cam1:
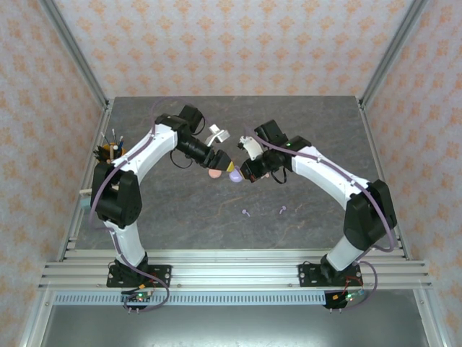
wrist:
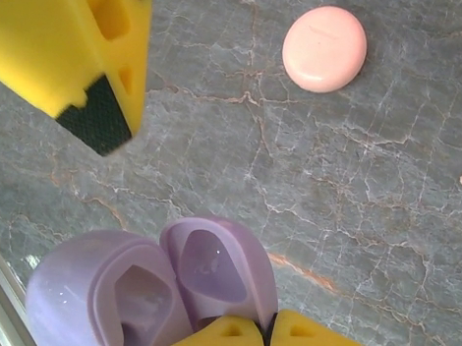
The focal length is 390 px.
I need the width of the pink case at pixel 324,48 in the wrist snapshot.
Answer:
Width-wise, the pink case at pixel 324,48 in the wrist snapshot comes in at 49 mm.
